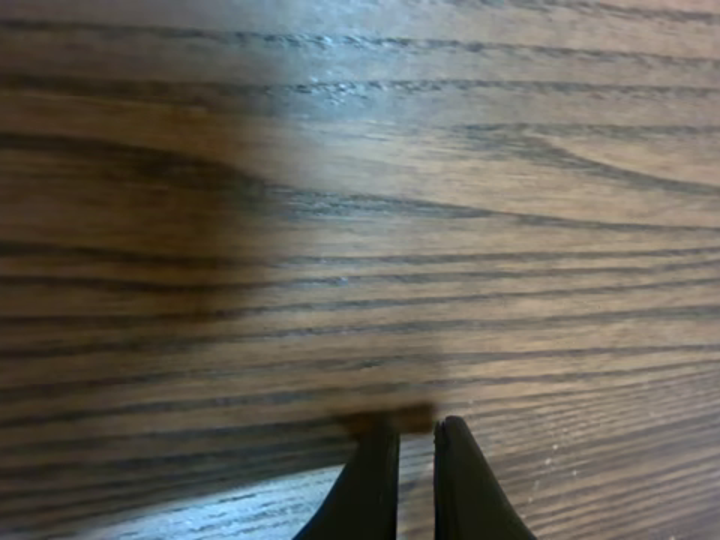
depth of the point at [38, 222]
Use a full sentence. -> From the lens, the point at [38, 222] is about 7.2cm away.
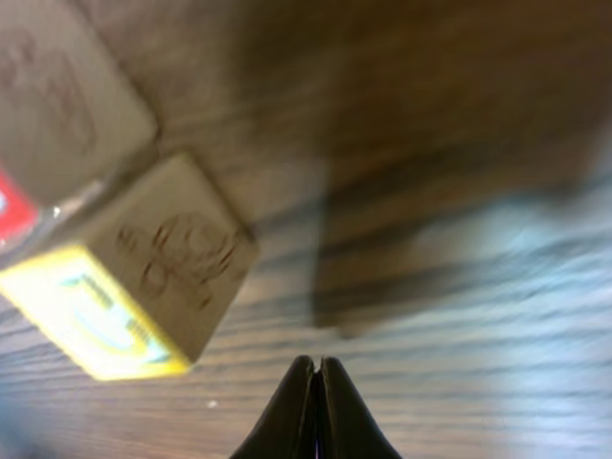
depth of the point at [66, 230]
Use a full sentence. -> From the lens, the point at [66, 230] is about 7.8cm away.
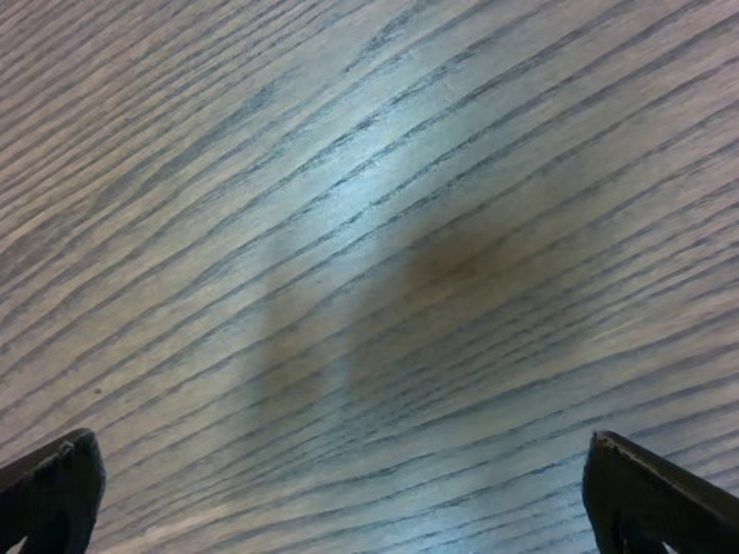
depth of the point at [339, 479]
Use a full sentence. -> From the lens, the point at [339, 479] is about 17.4cm away.
